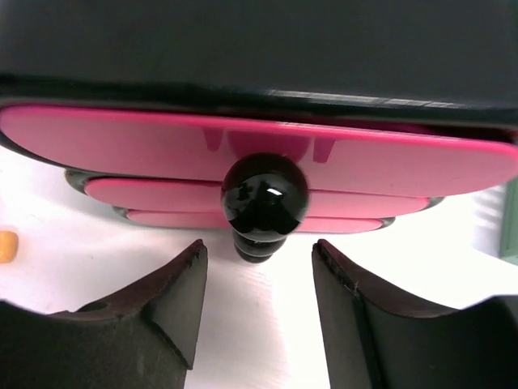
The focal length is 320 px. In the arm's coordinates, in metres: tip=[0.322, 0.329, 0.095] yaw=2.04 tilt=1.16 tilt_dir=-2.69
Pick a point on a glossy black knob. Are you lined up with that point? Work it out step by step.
Glossy black knob: at (265, 194)
Going straight down, the gripper lands at: (258, 246)
Offset right in the picture ≈ 0.000 m
Offset up in the picture ≈ 0.007 m
Picture right, in the arm's axes = (cos(yaw), sin(yaw)) = (cos(2.04), sin(2.04)) = (-0.452, 0.892)
Picture up, in the arm's axes = (-sin(yaw), cos(yaw)) = (-0.892, -0.452)
Move = offset right × picture right + offset up × picture up = 0.000 × (-0.452, 0.892) + 0.007 × (-0.892, -0.452) = (-0.006, -0.003) m
Goal = tip + move = (0.322, 0.329) + (-0.006, -0.003) = (0.316, 0.326) m
Length of the move = √((-0.006)² + (-0.003)²) = 0.007 m
Lined up (within 0.02 m)? 0.007 < 0.02, so yes
